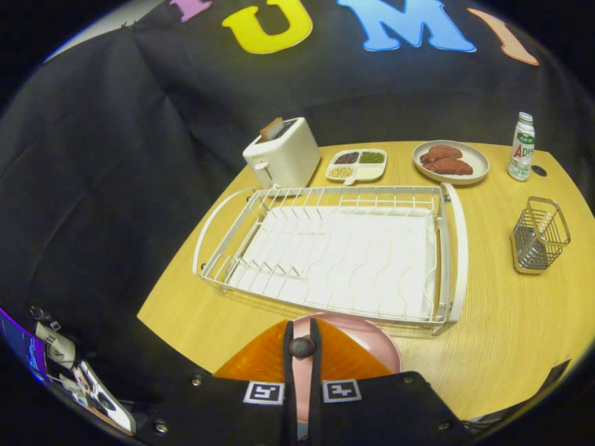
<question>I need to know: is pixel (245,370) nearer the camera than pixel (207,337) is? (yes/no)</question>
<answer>yes</answer>
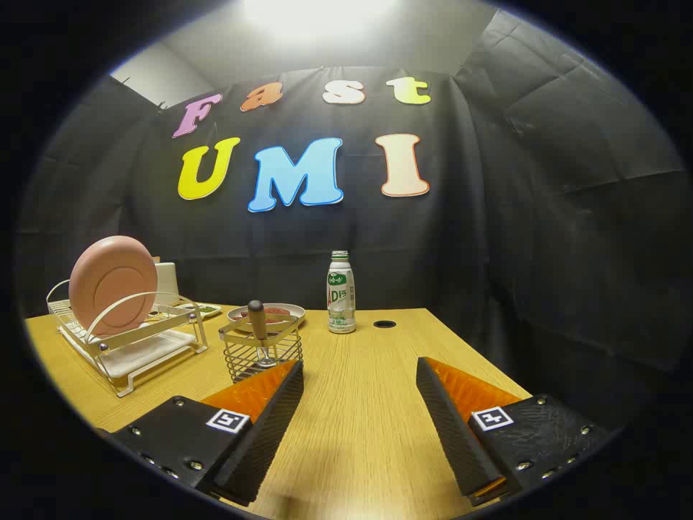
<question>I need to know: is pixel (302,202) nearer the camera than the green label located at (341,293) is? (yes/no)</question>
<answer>no</answer>
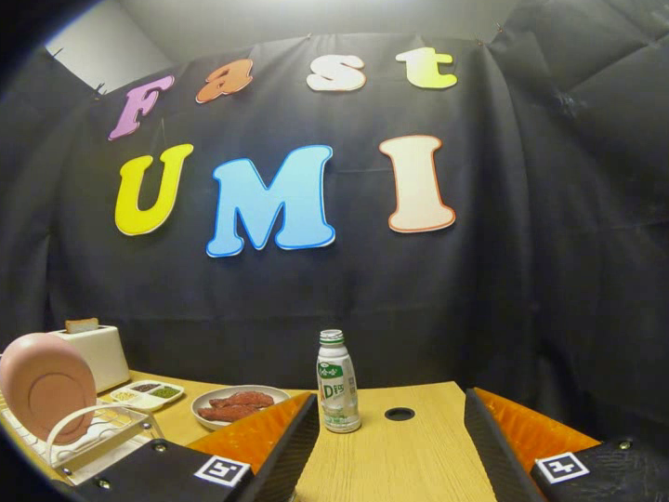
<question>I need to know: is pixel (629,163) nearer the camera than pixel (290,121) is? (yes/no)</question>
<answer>yes</answer>
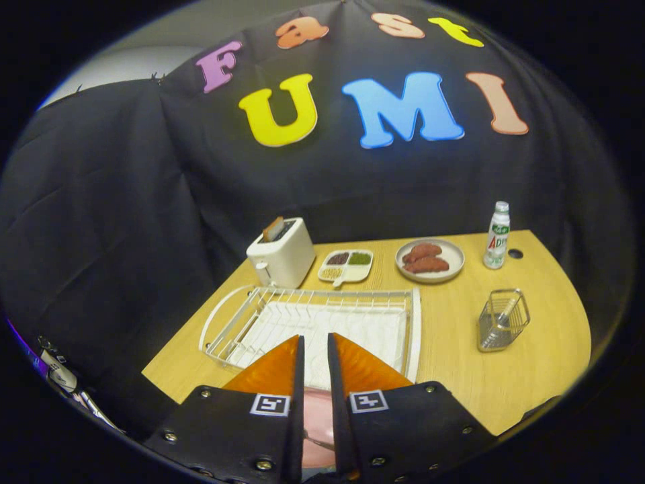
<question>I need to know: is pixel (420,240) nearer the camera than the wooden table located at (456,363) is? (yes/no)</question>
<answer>no</answer>
